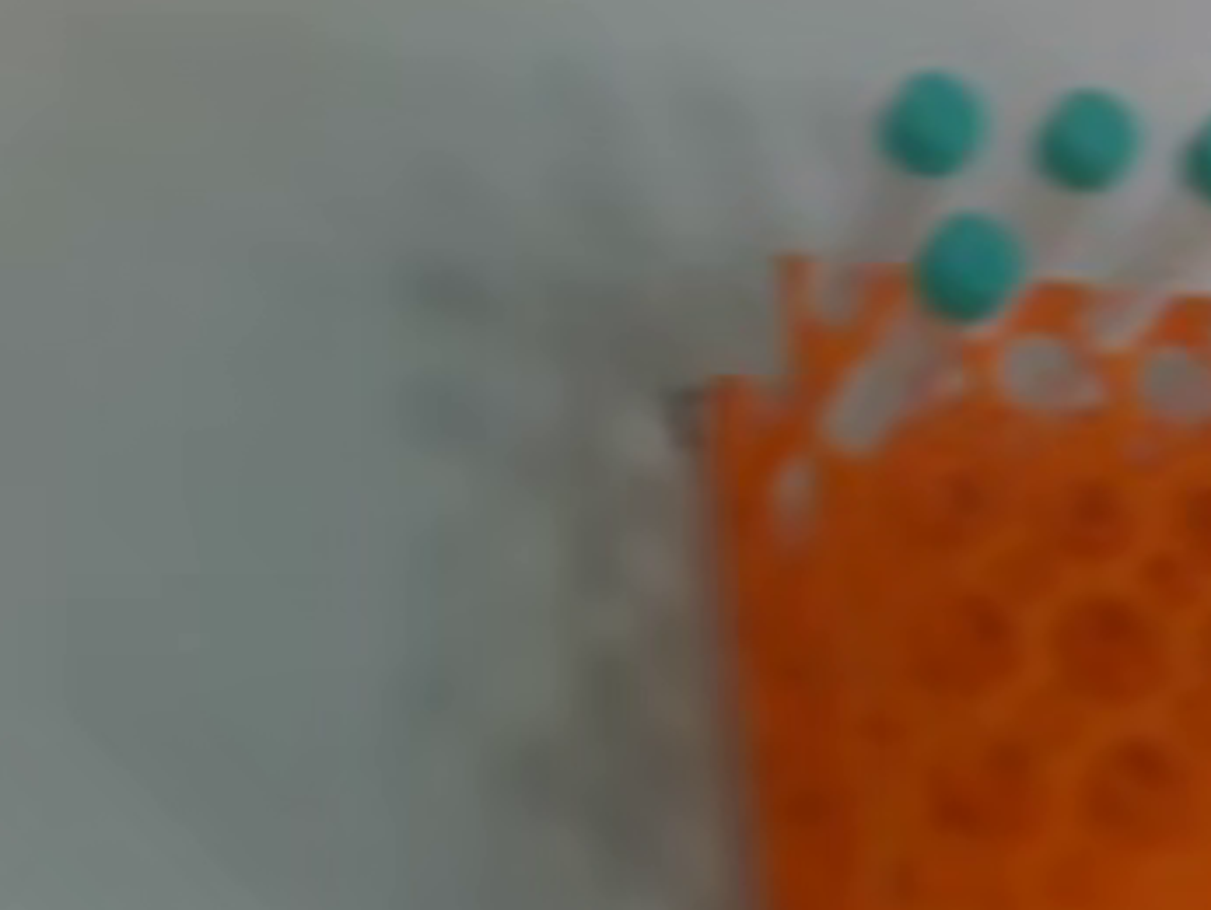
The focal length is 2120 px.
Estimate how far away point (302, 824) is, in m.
0.459
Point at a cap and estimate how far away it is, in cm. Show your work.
Pixel: (939, 120)
Edge pixels: (904, 166), (967, 82)
Size in pixels = √((967 − 904)² + (166 − 82)²) = 105 px
Real size ≈ 2.2 cm
Distance from the camera = focal length × real size ÷ size in pixels = 2120 × 2.2 ÷ 105 = 44.4 cm
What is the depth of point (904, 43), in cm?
63.9
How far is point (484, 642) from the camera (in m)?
0.494
